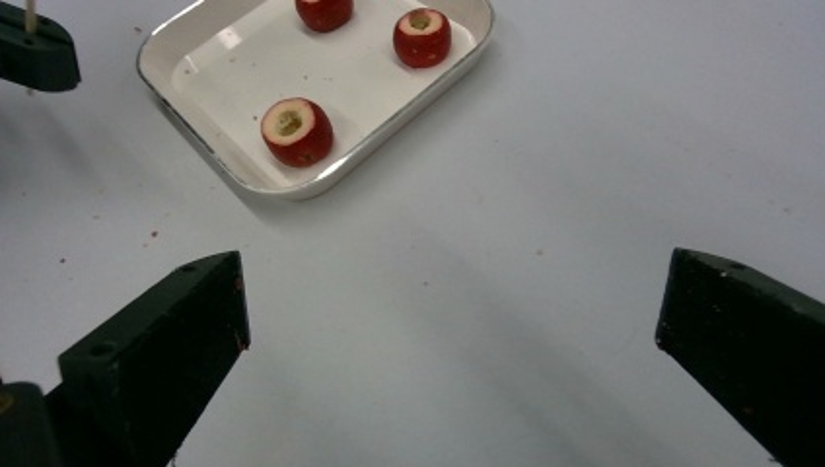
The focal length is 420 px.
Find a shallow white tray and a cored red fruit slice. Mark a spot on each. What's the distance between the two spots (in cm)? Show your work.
Shallow white tray: pixel (232, 57), depth: about 23.8 cm
Cored red fruit slice: pixel (296, 127), depth: about 18.9 cm
Difference across the image: about 7.2 cm
Depth difference = 23.8 - 18.9 = 4.9 cm
Total distance = sqrt(difference across the image^2 + depth difference^2) = sqrt(7.2^2 + 4.9^2) = 8.7 cm
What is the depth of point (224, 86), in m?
0.228
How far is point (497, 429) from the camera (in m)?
0.142
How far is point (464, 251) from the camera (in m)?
0.172
